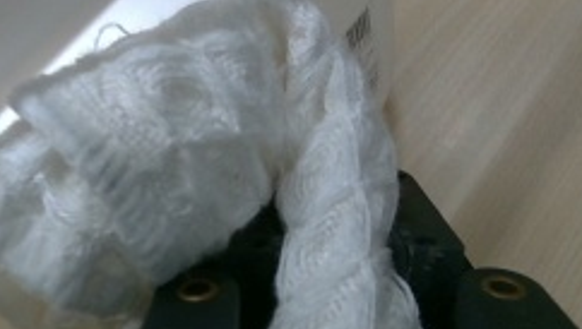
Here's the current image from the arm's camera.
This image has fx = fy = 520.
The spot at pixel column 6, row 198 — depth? 70 mm
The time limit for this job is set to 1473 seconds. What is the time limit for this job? 1473 seconds
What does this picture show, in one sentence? It shows a close view of crumpled white fabric at a black gripper, above a light wood-grain surface.
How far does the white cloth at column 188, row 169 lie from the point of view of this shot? 72 mm
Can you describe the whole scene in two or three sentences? A bunched-up, textured white fabric fills much of the view, hanging over black gripper parts with brass-coloured round fittings. Behind it is a pale item with a barcode-like patch of dark lines, and a light wood-grain surface is visible on the right.
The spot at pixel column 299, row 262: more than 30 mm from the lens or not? yes
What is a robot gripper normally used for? It is used to grasp and hold objects so they can be moved.
